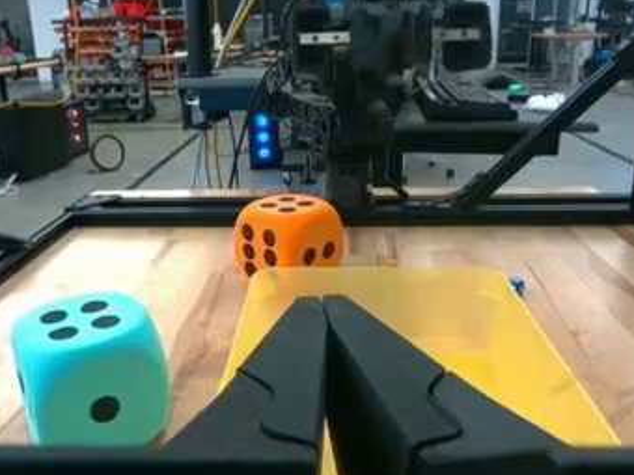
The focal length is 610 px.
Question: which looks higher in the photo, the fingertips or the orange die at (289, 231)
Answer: the orange die at (289, 231)

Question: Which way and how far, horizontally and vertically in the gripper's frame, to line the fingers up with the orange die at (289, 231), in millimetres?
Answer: 8 millimetres right, 150 millimetres down

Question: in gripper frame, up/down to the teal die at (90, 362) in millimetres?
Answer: 141 millimetres down

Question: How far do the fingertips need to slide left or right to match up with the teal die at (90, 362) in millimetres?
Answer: 112 millimetres left

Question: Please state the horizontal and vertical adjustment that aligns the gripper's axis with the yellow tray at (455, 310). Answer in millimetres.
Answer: 136 millimetres right, 178 millimetres down

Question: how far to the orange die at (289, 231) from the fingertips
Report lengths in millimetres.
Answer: 443 millimetres

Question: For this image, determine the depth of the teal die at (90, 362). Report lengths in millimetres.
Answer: 342 millimetres

